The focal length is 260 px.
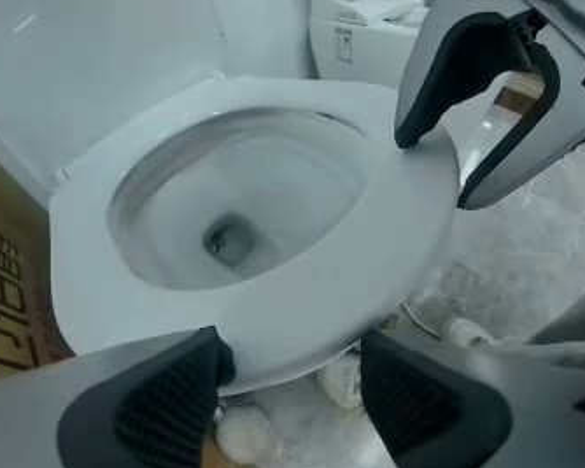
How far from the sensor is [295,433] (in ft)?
1.43

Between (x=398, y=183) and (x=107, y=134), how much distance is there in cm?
38.2

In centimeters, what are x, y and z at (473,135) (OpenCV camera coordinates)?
(68.5, -35.1, 83.6)

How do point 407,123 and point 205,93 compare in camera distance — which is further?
point 205,93

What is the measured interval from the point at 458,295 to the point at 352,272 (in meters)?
0.64

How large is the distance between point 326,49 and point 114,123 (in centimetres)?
68.0

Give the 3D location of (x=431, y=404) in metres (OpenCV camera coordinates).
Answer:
(0.033, 0.042, 0.056)

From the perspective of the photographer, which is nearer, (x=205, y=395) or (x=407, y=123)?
(x=205, y=395)

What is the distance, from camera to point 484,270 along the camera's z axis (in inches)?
24.56

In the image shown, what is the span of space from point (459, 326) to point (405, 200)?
1.723 feet

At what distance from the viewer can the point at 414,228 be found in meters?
0.13

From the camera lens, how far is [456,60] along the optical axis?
0.406ft

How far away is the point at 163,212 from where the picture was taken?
39.9cm

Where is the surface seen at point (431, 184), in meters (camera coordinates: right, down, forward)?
(0.082, -0.027, 0.143)

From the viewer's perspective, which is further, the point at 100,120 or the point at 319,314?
the point at 100,120

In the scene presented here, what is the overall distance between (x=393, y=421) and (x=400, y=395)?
0.035 ft

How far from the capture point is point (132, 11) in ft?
0.80

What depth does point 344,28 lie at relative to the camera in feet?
1.97

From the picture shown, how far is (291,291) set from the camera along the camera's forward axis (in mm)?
115

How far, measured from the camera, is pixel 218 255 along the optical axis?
1.628 ft

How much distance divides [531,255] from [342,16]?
2.872ft

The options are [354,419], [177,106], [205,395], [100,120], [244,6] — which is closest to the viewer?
[205,395]

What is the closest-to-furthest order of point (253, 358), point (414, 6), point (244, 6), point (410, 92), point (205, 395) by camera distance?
point (205, 395) → point (253, 358) → point (410, 92) → point (244, 6) → point (414, 6)
